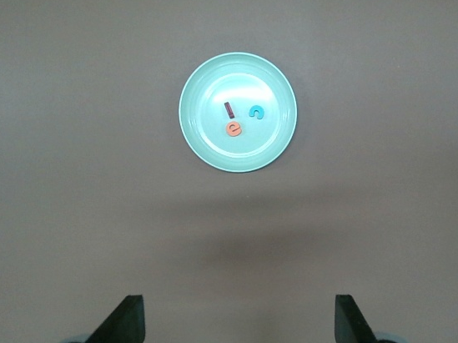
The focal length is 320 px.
Q: What depth does the camera see the green plate at in cm?
A: 56.8
Q: I'm curious how wide the green plate is. Report lengths in cm.
A: 19.7
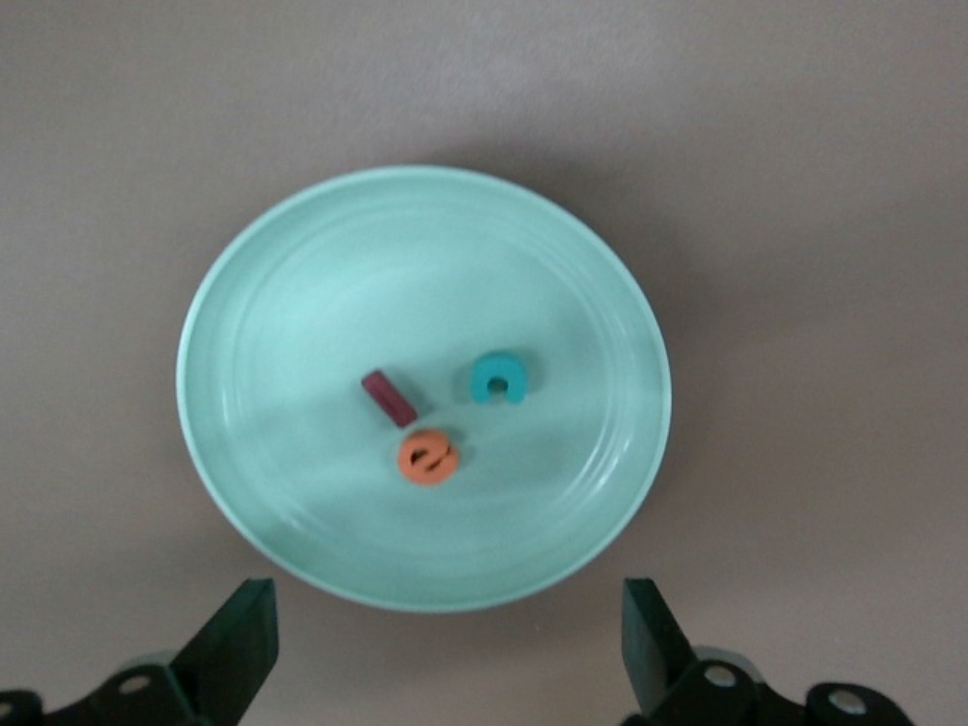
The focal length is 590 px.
Q: What depth does the camera see the green plate at in cm?
A: 25.9
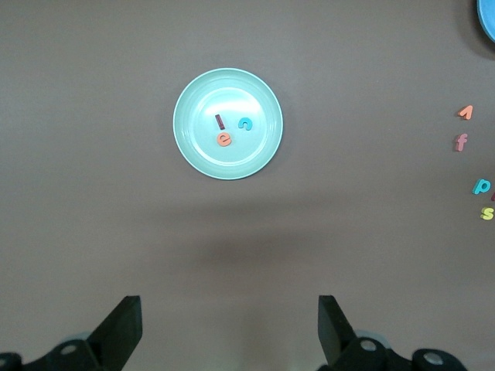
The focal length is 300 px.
Q: What depth does the camera see the green plate at in cm?
A: 54.6
